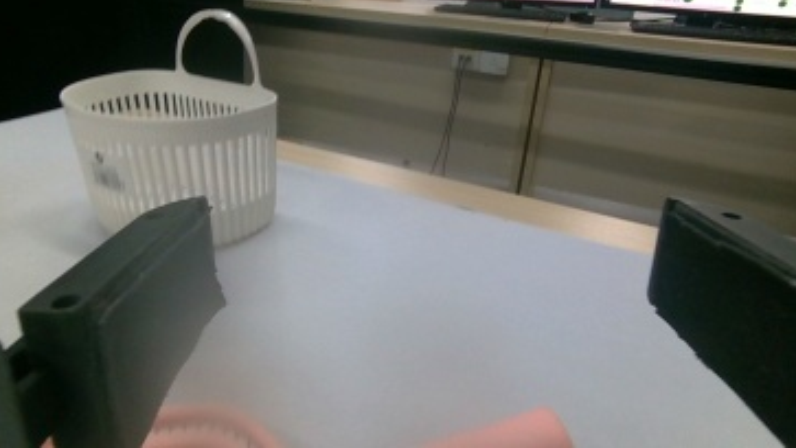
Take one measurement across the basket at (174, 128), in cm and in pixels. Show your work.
Actual size ≈ 14.4 cm
Opposite edges: (85, 182), (275, 102)
Size in the image = √((275 - 85)² + (182 - 102)²) = 206 px
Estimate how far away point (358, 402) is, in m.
0.230
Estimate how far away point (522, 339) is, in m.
0.275
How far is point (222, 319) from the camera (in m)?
0.279
